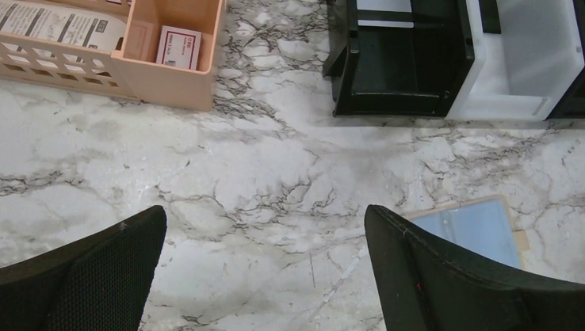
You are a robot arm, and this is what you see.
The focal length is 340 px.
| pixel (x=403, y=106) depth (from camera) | 33.9 centimeters |
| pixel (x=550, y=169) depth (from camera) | 40.8 centimeters |
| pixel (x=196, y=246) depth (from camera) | 31.2 centimeters |
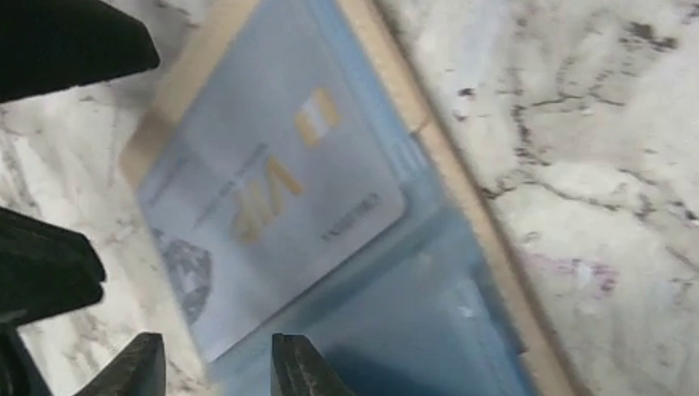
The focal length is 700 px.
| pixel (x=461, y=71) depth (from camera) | 12.8 centimeters |
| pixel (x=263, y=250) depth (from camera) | 16.7 centimeters |
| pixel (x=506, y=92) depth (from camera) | 12.2 centimeters |
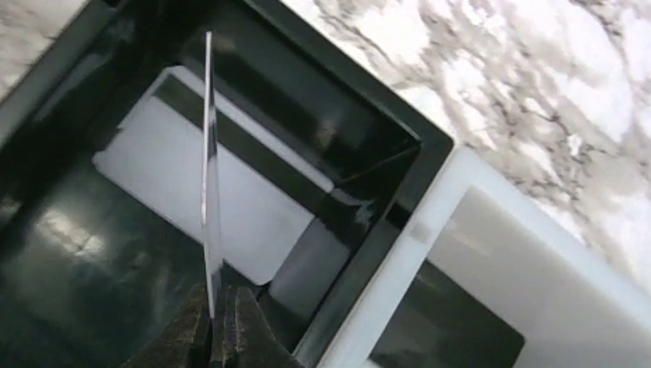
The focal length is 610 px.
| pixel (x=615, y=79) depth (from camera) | 34.8 centimeters |
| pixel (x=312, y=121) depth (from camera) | 23.6 centimeters |
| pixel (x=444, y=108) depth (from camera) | 30.7 centimeters |
